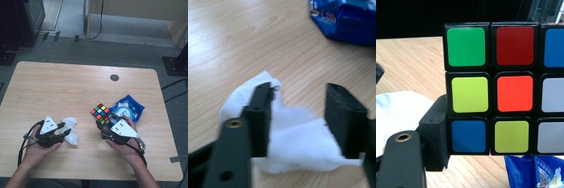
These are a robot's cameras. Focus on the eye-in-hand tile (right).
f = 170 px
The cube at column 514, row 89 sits 0.069 m from the camera.
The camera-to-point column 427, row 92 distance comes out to 0.302 m.
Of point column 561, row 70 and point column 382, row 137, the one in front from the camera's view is point column 561, row 70.
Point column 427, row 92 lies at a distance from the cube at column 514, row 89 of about 0.249 m.
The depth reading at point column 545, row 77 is 0.066 m.
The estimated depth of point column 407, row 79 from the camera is 0.331 m.
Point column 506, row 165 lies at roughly 0.144 m from the camera.
